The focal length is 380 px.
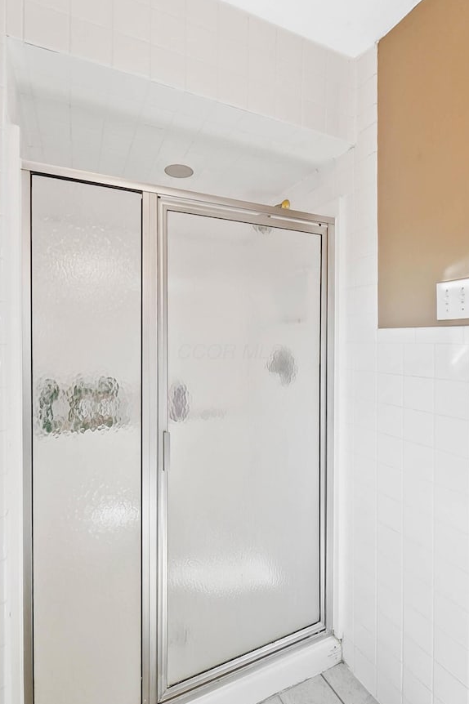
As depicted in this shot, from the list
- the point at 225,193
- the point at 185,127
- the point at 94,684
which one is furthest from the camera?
the point at 225,193

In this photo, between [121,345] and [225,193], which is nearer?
[121,345]

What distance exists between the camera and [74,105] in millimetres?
1275

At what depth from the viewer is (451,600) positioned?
1.15 metres

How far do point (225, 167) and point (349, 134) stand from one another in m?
0.57

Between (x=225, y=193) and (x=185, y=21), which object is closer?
(x=185, y=21)

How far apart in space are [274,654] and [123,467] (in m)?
1.00

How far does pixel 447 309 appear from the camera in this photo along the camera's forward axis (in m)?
1.15

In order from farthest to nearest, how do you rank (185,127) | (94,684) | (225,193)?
(225,193)
(185,127)
(94,684)

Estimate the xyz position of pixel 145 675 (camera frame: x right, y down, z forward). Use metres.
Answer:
(-0.30, 1.08, 1.25)

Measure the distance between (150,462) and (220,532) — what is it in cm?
40

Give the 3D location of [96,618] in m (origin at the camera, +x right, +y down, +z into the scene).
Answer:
(-0.44, 0.85, 1.19)

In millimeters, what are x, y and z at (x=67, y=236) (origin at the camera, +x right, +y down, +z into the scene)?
(-509, -352, 1140)

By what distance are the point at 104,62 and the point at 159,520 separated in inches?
56.6

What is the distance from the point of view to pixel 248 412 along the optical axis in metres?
1.45

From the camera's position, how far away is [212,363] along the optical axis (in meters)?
1.37

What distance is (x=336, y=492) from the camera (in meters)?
1.62

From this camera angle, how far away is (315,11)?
1.29 m

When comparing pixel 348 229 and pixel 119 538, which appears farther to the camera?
pixel 348 229

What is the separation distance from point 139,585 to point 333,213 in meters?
1.61

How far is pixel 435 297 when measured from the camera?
3.94ft

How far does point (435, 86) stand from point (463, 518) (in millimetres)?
1332

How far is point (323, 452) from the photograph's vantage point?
5.31 ft
